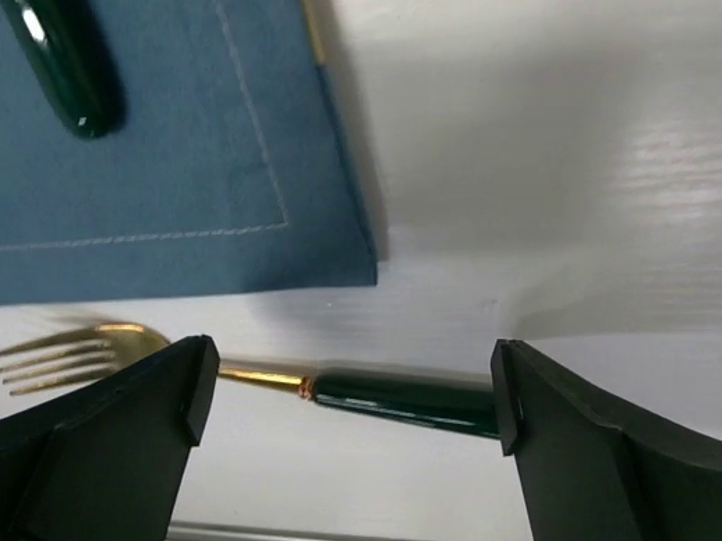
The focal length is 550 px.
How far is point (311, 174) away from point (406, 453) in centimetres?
10.7

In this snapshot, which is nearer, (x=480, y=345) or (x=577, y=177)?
(x=577, y=177)

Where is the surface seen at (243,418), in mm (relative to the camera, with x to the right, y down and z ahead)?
(-43, 54, 200)

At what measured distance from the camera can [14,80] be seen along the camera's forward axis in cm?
14.2

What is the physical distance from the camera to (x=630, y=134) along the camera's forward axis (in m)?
0.12

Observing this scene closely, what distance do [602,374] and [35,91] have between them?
0.17m

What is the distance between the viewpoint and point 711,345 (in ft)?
0.45

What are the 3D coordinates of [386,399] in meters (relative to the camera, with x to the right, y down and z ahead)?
(0.008, 0.040, 0.169)

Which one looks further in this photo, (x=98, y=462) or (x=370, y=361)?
(x=370, y=361)

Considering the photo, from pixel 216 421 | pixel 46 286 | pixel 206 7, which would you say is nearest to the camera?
pixel 206 7

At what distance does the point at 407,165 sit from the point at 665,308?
75 millimetres

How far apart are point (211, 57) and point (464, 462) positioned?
14.7 cm

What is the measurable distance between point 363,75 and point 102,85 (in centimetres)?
6.5

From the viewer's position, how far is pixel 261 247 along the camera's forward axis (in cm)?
15.3

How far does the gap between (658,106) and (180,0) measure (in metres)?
0.10

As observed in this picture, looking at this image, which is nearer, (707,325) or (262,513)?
(707,325)

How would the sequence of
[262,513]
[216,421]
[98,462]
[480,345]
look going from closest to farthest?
[98,462] → [480,345] → [216,421] → [262,513]

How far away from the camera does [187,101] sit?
0.438 feet

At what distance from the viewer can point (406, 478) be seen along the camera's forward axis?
19.9cm

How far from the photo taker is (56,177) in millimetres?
156

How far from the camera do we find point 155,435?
11.7 cm

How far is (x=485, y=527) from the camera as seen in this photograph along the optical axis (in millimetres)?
204

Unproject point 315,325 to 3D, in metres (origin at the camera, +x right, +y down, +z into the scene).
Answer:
(-0.014, 0.017, 0.166)
